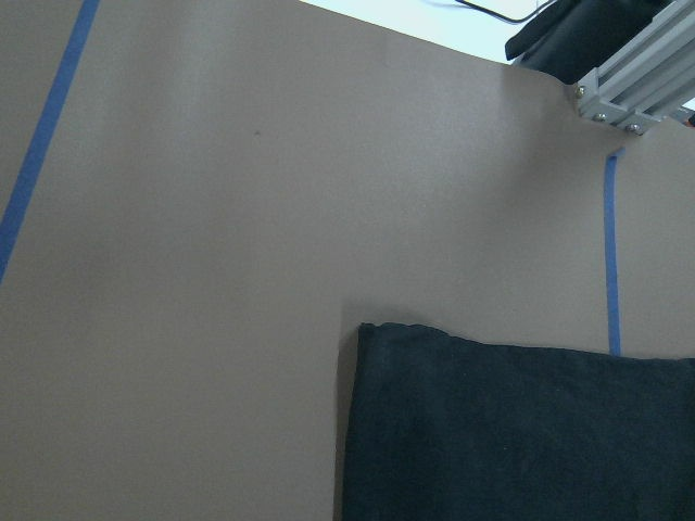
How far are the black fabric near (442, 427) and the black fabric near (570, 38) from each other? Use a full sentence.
Measured point to point, the black fabric near (442, 427) and the black fabric near (570, 38) are 32.5 cm apart.
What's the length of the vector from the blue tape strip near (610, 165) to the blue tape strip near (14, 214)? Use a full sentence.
The straight-line distance between the blue tape strip near (610, 165) and the blue tape strip near (14, 214) is 42.6 cm.
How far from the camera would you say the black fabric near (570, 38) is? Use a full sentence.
The camera sees the black fabric near (570, 38) at a depth of 40.9 cm.
